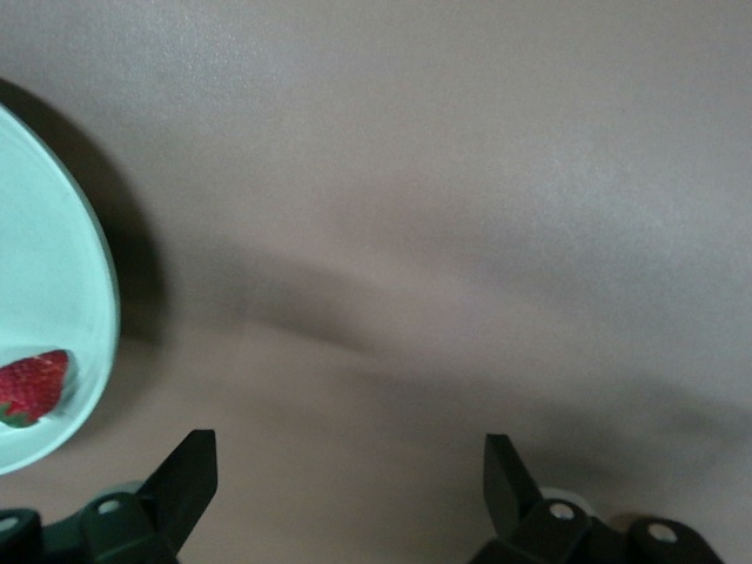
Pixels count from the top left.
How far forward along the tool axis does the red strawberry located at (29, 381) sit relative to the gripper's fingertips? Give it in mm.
About 47 mm, forward only.
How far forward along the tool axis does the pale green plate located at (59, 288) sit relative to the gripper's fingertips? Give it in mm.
About 55 mm, forward only.
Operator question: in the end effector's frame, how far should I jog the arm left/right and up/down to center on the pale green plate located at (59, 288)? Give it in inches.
Shift 5.6 in to the left and 2.2 in up.
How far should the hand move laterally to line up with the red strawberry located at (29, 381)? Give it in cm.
Close to 15.3 cm to the left.
